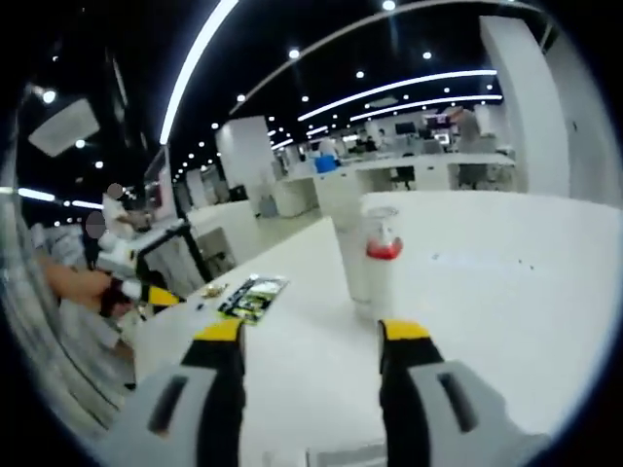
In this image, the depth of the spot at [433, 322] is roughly 226 millimetres.
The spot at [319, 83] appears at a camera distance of 3570 millimetres.
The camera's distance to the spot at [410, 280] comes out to 328 millimetres.
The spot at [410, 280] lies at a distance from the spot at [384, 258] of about 170 millimetres.
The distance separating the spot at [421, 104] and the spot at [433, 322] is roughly 6316 millimetres.
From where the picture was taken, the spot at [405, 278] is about 337 millimetres away.
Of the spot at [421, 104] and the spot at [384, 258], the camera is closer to the spot at [384, 258].
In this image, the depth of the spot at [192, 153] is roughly 4539 millimetres.
